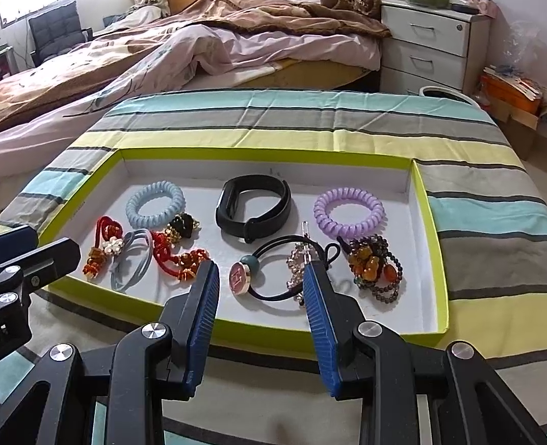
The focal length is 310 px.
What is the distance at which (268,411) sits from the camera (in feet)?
0.47

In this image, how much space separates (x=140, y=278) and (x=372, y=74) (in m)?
1.33

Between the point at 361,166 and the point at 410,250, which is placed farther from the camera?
the point at 361,166

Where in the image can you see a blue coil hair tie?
(155, 204)

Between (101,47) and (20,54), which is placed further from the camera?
(20,54)

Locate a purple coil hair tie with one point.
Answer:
(349, 212)

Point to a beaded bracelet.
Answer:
[379, 266]

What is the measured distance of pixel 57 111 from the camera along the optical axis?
58.8cm

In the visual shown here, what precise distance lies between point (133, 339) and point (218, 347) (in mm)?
105

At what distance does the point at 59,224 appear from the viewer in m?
0.22

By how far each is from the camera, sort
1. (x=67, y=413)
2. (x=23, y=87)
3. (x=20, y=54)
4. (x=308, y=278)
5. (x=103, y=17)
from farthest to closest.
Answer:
(x=103, y=17) > (x=20, y=54) > (x=23, y=87) > (x=308, y=278) > (x=67, y=413)

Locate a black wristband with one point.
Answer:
[254, 207]

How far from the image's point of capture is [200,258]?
208 mm

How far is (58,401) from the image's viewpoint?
0.05 m

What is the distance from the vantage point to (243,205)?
255mm

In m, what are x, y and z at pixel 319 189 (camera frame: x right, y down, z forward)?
(0.039, -0.028, 0.262)

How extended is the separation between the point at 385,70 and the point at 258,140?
1141 millimetres

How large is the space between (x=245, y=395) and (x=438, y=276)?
0.12 meters

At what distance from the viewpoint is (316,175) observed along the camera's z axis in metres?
0.26

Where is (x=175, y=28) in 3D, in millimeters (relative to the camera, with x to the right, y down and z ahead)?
(-505, -995, 1339)

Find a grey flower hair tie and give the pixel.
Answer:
(131, 261)

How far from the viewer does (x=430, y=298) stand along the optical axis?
6.50 inches
